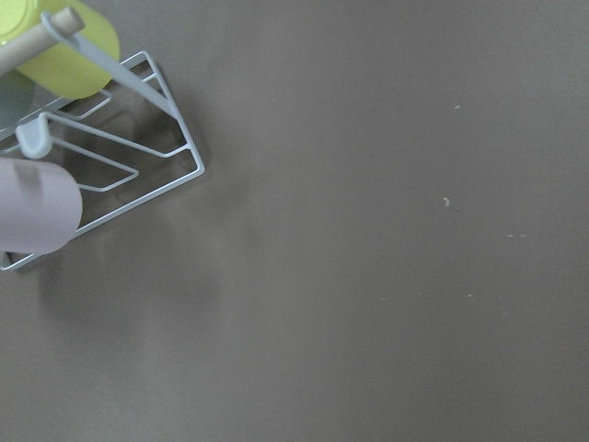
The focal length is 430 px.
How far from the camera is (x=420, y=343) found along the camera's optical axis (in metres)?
0.366

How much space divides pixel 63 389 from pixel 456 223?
0.406m

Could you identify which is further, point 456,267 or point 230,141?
point 230,141

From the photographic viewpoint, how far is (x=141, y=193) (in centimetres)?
41.7

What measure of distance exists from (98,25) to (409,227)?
28.5 centimetres

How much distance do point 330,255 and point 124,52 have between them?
0.287 meters

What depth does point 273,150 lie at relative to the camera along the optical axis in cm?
39.7

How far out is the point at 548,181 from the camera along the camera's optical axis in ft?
1.163

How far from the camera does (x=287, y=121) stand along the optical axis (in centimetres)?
39.6

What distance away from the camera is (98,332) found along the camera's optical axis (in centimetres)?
41.9

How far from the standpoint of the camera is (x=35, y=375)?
0.429m

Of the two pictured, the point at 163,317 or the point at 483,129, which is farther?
the point at 163,317

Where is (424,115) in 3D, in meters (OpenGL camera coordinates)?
(0.113, 0.094, -0.375)

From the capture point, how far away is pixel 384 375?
0.370 m

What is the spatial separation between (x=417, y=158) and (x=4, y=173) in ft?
1.011

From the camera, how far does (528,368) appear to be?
35.0 centimetres

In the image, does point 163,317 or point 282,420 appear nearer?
point 282,420

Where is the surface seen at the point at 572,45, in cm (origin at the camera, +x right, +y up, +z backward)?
(23.3, 14.9, -35.6)

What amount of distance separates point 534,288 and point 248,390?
0.262 meters

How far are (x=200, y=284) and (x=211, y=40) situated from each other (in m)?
0.234

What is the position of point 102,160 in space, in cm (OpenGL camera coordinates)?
(-18.2, 5.9, -40.6)
